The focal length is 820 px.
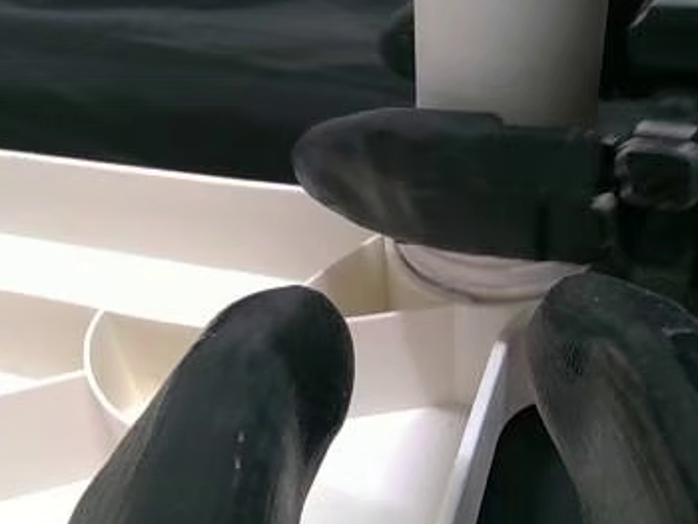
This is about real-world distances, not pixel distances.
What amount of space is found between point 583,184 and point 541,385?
0.034 meters

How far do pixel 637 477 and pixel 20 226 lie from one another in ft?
0.659

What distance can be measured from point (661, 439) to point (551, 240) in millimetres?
64

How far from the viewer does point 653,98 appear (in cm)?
12.1

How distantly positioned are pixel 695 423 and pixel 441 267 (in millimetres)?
96

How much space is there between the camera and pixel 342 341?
0.100m

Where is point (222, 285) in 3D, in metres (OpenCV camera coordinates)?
(-0.031, 0.006, 0.203)

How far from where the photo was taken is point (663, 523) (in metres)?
0.061

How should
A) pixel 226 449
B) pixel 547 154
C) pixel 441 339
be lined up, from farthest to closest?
pixel 441 339
pixel 547 154
pixel 226 449

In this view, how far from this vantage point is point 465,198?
0.418ft

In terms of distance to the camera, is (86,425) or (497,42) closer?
(497,42)

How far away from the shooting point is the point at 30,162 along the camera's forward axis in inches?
8.52

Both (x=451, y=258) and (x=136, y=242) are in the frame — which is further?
(x=136, y=242)

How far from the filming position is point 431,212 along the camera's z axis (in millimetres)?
132

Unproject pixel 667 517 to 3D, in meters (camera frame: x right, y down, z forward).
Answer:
(0.024, 0.020, 0.061)

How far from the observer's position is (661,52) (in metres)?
0.117

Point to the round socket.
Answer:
(134,363)

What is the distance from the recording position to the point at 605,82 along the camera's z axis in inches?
5.15
